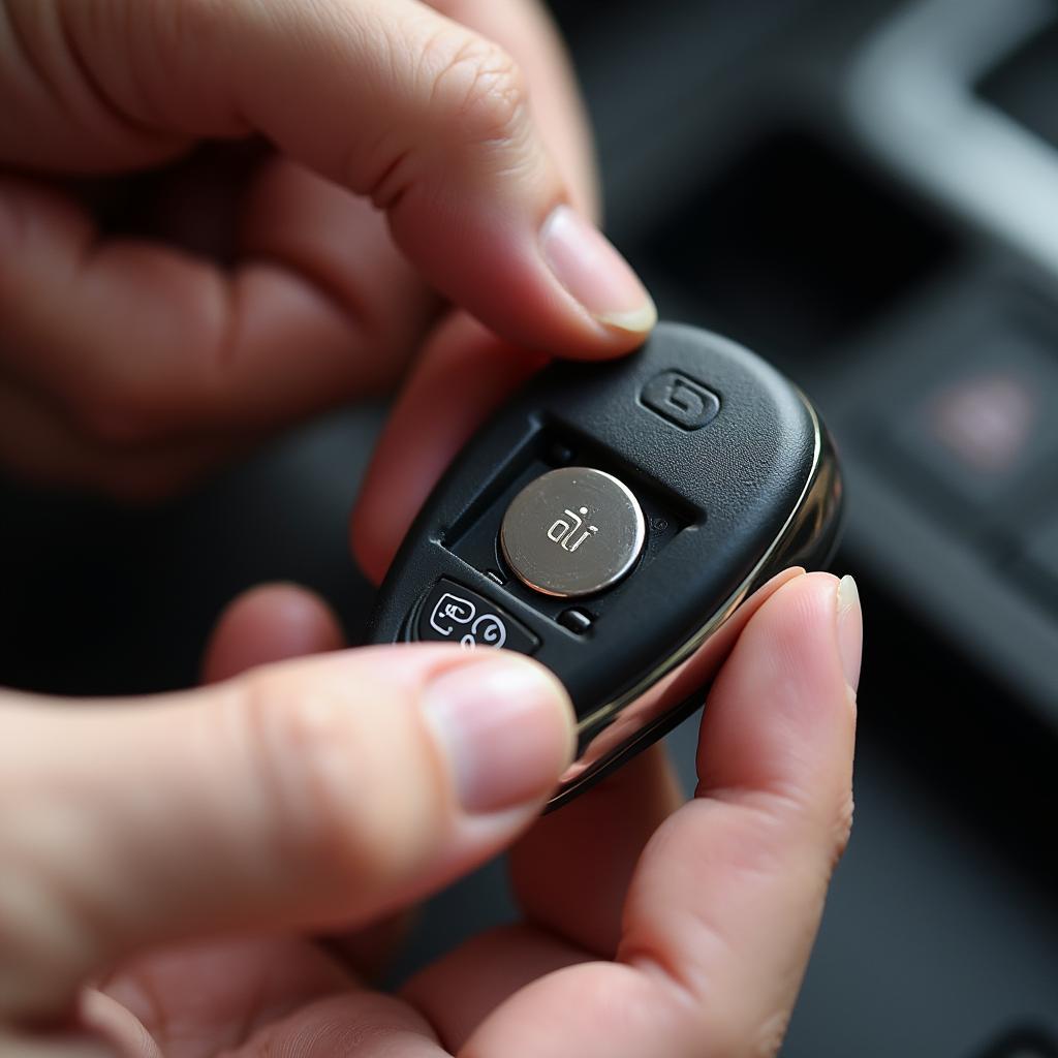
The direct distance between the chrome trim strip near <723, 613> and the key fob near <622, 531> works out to 0.7 in.
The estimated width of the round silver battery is 0.8 in.
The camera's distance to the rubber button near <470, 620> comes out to 9.9 in.
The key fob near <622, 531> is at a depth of 10.0 in.
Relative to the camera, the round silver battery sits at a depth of 10.1 in.
